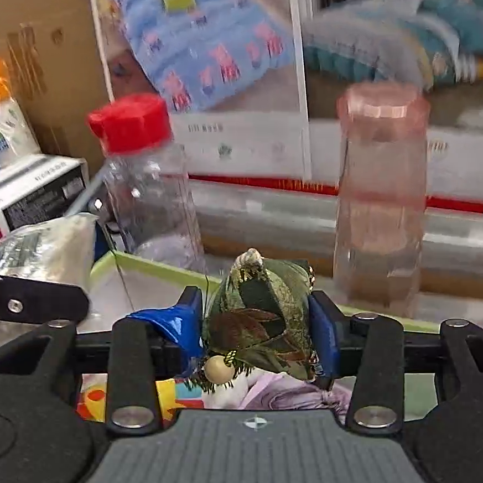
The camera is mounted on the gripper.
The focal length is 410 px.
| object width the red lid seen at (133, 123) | 5.6 centimetres. |
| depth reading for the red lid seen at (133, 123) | 27.5 centimetres. |
